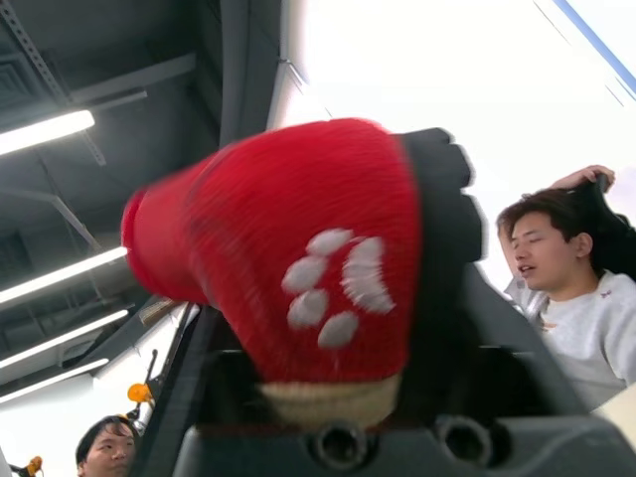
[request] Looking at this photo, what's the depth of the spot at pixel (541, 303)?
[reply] 92.3 cm
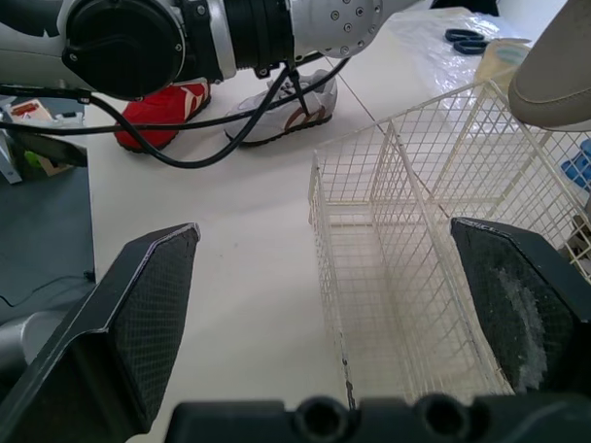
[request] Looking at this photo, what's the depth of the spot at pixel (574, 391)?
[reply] 6.0 cm
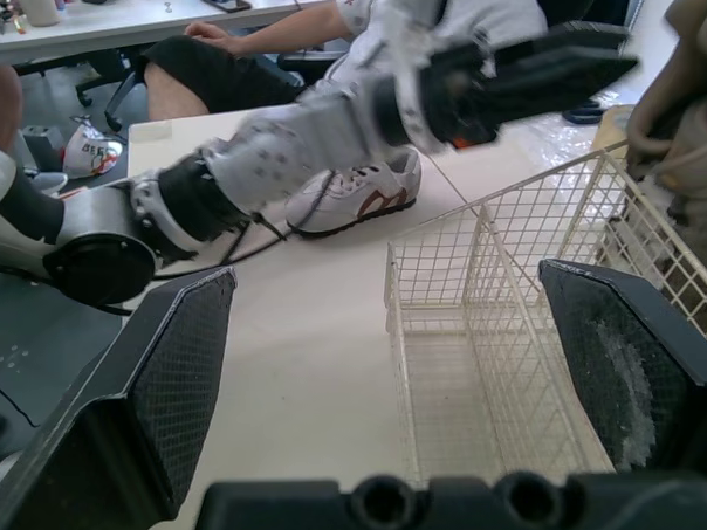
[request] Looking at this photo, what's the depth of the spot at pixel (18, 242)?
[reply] 28.2 cm
